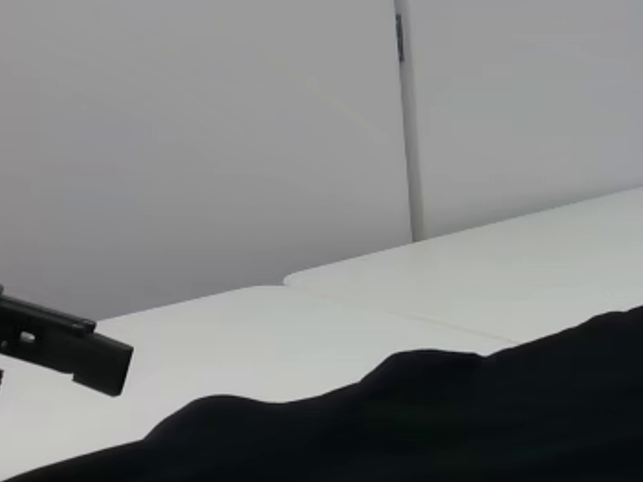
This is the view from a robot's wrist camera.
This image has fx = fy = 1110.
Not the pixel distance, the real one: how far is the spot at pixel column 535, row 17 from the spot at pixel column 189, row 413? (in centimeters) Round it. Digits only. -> 64
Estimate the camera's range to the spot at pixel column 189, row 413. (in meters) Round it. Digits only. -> 0.60
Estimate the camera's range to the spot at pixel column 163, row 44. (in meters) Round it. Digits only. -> 0.90
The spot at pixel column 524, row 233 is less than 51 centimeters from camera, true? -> no
